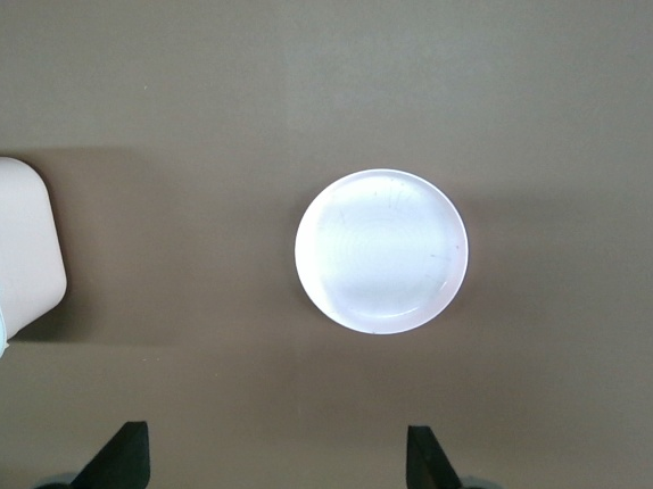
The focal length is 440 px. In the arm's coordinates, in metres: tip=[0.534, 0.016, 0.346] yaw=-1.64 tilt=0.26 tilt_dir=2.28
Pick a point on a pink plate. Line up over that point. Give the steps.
Pink plate: at (381, 250)
Spot straight below the gripper: (355, 239)
Error right in the image ≈ 0.028 m
Error up in the image ≈ -0.012 m
Image right, in the arm's axes = (cos(yaw), sin(yaw)) = (cos(-1.64), sin(-1.64)) = (-0.069, -0.998)
Image up, in the arm's axes = (-sin(yaw), cos(yaw)) = (0.998, -0.069)
Move = error right × image right + error up × image up = 0.028 × (-0.069, -0.998) + (-0.012) × (0.998, -0.069) = (-0.014, -0.027) m
Target = tip + move = (0.534, 0.016) + (-0.014, -0.027) = (0.520, -0.011) m
Distance to move = √((-0.014)² + (-0.027)²) = 0.030 m
Lined up already (within 0.02 m)? 0.030 ≥ 0.02, so no
